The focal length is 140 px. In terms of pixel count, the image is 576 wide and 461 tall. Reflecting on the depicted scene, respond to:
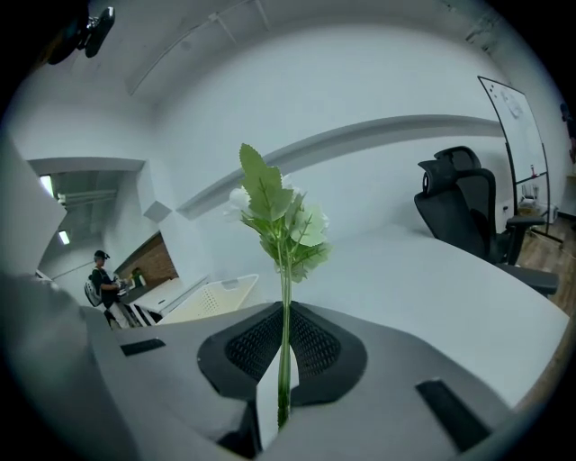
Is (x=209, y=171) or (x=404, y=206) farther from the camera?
(x=209, y=171)

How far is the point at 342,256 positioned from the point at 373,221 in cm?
55.5

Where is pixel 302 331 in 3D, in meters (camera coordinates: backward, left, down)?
(-0.083, -0.011, 0.070)

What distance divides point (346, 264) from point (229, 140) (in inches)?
47.33

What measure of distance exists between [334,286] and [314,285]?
80mm

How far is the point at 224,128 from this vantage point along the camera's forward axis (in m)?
0.911

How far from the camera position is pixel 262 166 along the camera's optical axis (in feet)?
0.368

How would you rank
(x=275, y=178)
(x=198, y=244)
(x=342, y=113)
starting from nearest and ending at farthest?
1. (x=275, y=178)
2. (x=342, y=113)
3. (x=198, y=244)

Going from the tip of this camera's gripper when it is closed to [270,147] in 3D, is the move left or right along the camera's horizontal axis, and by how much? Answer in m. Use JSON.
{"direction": "left", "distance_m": 0.117}

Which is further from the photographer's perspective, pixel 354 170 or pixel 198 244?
pixel 198 244

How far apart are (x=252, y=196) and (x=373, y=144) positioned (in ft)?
3.938

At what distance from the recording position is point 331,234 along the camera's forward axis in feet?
3.450

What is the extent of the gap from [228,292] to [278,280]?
0.259 metres

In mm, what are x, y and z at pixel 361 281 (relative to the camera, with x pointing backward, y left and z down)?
(-411, -248, 165)

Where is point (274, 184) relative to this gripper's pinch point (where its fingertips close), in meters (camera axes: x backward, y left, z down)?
(-0.014, 0.005, -0.097)

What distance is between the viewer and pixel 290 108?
0.796 meters

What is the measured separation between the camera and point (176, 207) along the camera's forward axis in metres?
1.165

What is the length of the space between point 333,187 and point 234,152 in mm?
823

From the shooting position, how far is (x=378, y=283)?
1.198ft

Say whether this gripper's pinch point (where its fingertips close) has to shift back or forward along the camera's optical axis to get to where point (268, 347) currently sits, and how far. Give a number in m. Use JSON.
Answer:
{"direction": "back", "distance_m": 0.026}

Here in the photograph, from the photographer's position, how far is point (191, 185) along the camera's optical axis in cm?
107.8

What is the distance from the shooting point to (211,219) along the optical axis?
1.255m

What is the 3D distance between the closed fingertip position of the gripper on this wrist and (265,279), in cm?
61.5

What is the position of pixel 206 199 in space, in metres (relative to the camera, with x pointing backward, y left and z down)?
(-1.219, 0.808, -0.328)

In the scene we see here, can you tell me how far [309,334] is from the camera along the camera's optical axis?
3.00 inches

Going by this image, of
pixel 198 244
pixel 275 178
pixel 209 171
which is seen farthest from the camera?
pixel 198 244
